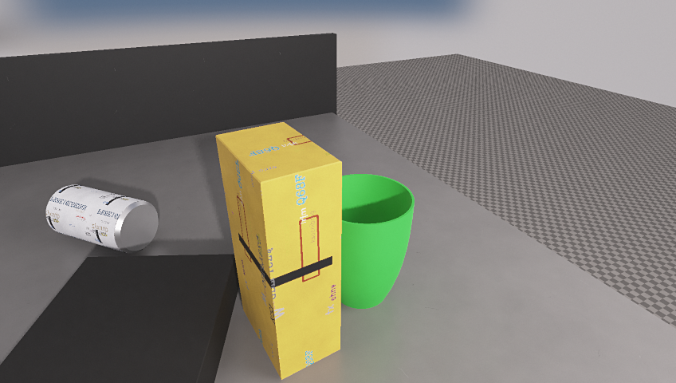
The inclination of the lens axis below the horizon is 30°.
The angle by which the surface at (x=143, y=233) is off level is 90°.
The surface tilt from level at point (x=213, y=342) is 88°.
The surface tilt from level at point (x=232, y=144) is 1°.
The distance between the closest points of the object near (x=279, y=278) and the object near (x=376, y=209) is 1.3 cm.
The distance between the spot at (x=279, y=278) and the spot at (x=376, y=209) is 17.7 cm.
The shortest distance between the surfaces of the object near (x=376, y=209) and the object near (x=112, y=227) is 23.0 cm.
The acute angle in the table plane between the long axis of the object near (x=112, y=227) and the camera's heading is 69°.
